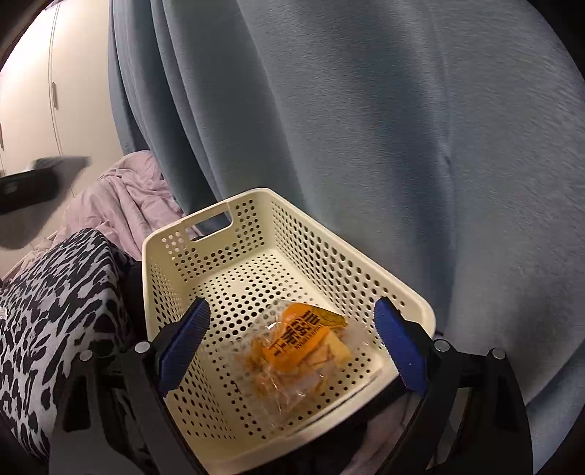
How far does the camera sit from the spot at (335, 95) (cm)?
12.7

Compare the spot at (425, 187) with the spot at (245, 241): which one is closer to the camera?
spot at (425, 187)

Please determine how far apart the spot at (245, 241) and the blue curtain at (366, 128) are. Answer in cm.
25.6

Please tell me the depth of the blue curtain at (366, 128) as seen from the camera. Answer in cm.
13.2

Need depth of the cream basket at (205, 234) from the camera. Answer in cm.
31.6

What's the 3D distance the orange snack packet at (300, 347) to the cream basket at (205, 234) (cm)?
22.1

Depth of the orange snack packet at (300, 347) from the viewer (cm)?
16.7

